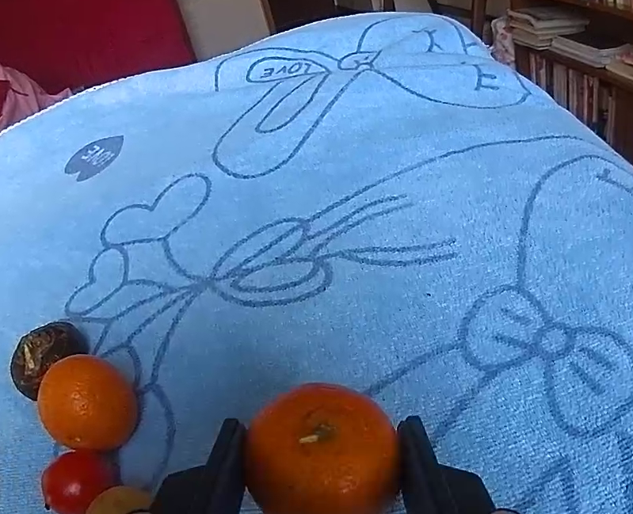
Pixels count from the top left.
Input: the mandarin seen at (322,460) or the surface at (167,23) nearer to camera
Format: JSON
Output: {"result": "mandarin seen at (322,460)"}
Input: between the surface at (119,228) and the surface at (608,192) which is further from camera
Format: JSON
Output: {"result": "surface at (119,228)"}
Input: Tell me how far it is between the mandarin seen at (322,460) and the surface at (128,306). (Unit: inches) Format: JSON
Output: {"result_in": 7}
